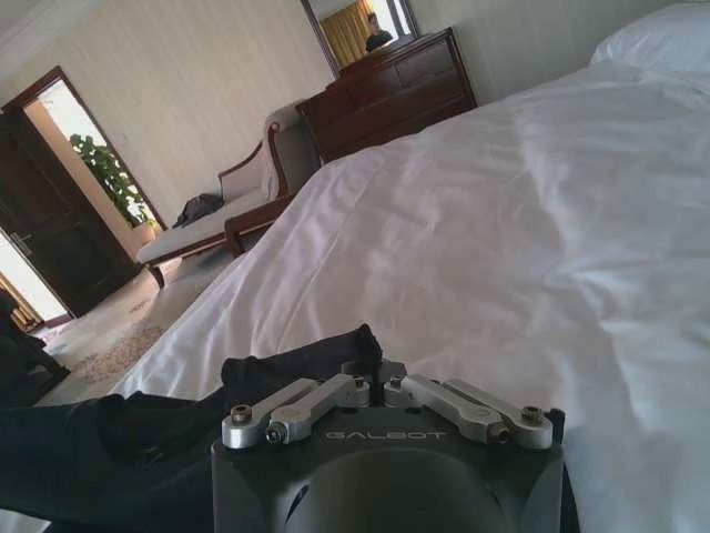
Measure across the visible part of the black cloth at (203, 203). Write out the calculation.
Physical span ≈ 44.3 cm
Edge pixels: (177, 217), (219, 196)
Apparent span = √((219 - 177)² + (217 - 196)²) = 47 px
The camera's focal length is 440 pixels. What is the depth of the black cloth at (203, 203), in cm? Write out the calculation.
Depth = focal length · physical span / apparent span = 440 · 44.3 / 47 = 414.7 cm
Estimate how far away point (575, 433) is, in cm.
32.0
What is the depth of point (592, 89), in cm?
103.1
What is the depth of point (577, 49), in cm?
293.0
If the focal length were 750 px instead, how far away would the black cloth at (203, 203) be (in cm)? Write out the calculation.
Depth = focal length · physical span / apparent span = 750 · 44.3 / 47 = 706.9 cm
